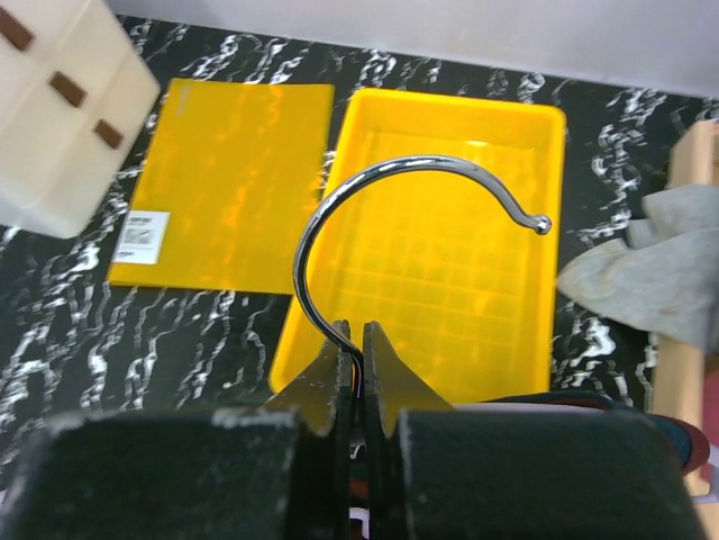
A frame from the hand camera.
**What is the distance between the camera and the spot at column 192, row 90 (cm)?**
63 cm or so.

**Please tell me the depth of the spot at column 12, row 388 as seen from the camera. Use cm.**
The spot at column 12, row 388 sits about 49 cm away.

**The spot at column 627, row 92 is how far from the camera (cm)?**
The depth is 57 cm.

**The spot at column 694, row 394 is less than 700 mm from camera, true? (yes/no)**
Yes.

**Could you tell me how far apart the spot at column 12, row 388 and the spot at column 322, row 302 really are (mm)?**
Roughly 366 mm.

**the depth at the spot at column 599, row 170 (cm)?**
Estimated at 53 cm.

